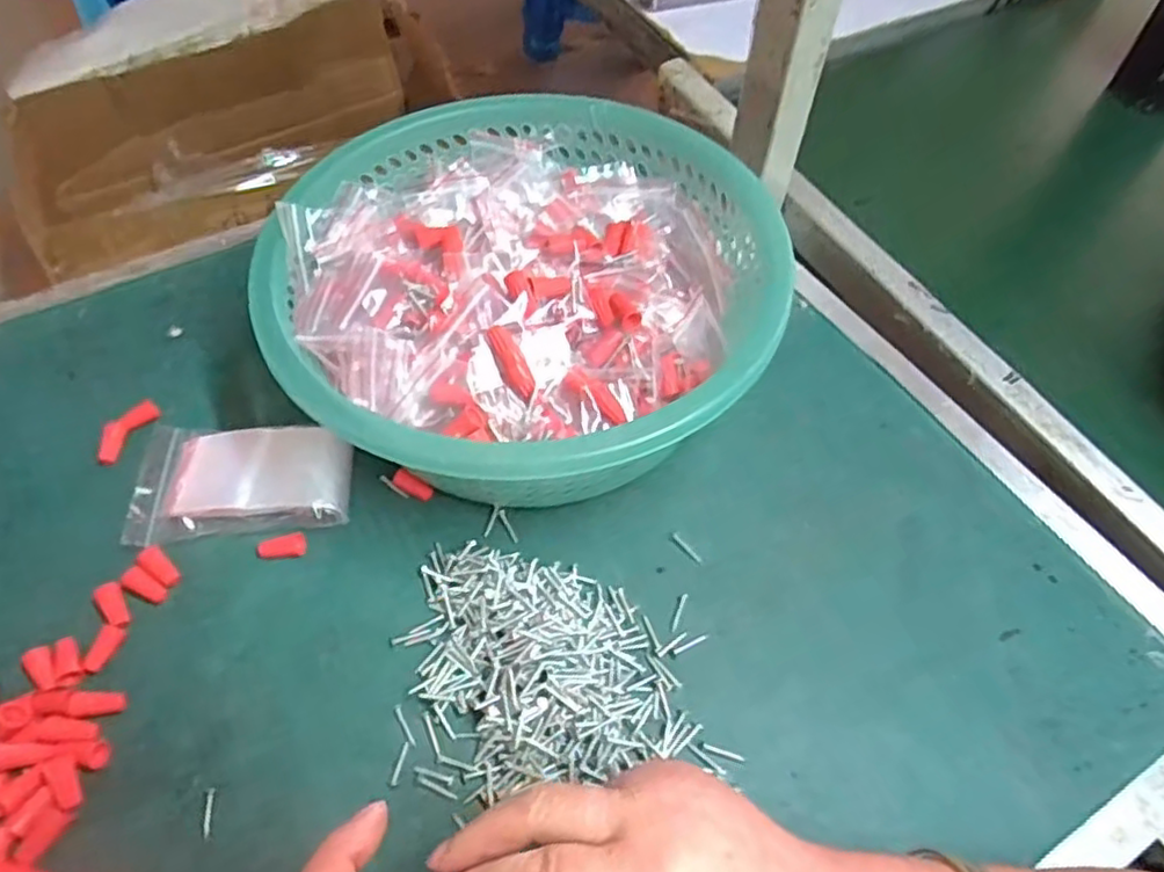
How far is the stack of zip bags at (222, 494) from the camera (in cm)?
41.0
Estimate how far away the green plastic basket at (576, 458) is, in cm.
42.7
